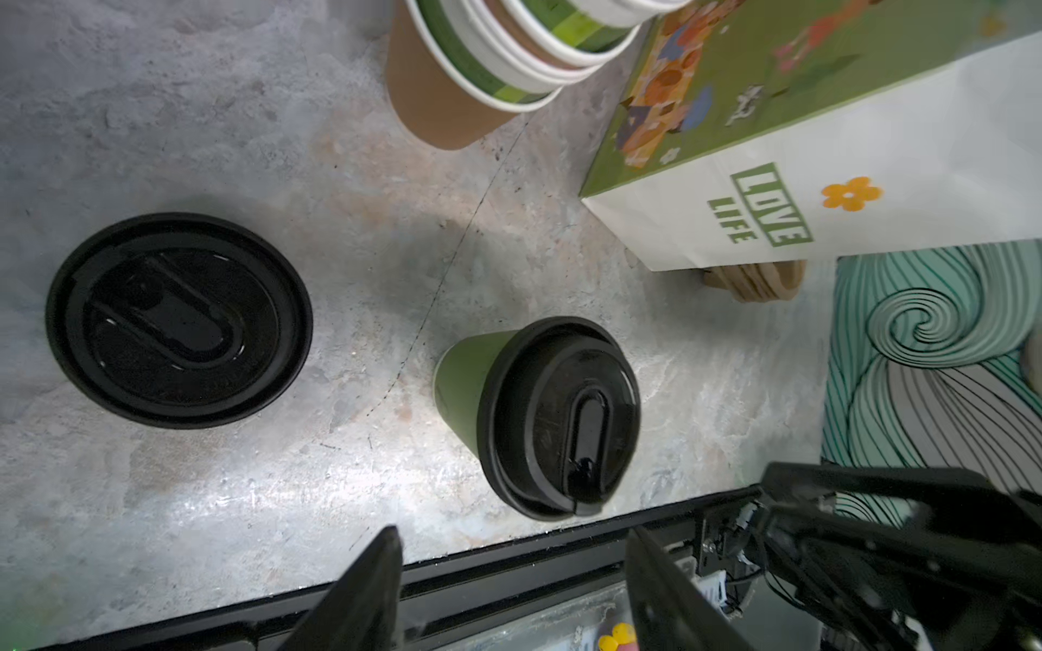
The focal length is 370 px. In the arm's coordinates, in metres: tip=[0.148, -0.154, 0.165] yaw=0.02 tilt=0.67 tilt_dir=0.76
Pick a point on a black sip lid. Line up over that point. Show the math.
Black sip lid: pixel (559, 414)
Going straight down, the gripper lands at: (380, 413)
Gap right in the image ≈ 0.047 m
Gap up in the image ≈ 0.018 m
Image right, in the arm's axes = (cos(yaw), sin(yaw)) = (cos(0.02), sin(0.02)) = (1.000, 0.020)
Image up, in the arm's axes = (-sin(yaw), cos(yaw)) = (-0.020, 1.000)
Move = gap right × image right + gap up × image up = 0.047 × (1.000, 0.020) + 0.018 × (-0.020, 1.000) = (0.047, 0.019) m
Target = tip + move = (0.148, -0.154) + (0.047, 0.019) = (0.195, -0.135) m
Distance to move = √(0.047² + 0.019²) = 0.051 m
Lined up already (within 0.02 m)? 0.051 ≥ 0.02, so no
